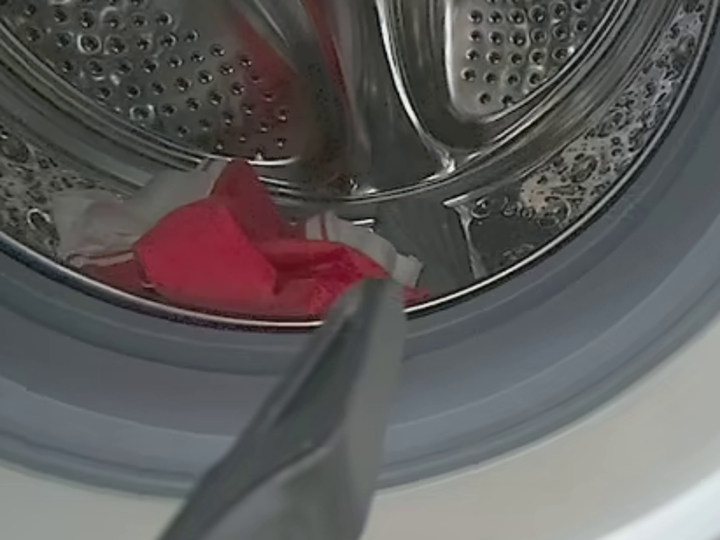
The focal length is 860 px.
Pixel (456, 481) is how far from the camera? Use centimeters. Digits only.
30.3

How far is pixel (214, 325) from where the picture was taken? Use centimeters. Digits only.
33.3

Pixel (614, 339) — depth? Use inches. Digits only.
10.6

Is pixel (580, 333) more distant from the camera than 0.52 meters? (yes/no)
no

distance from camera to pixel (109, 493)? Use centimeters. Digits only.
29.8

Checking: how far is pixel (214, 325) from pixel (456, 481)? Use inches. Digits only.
4.1

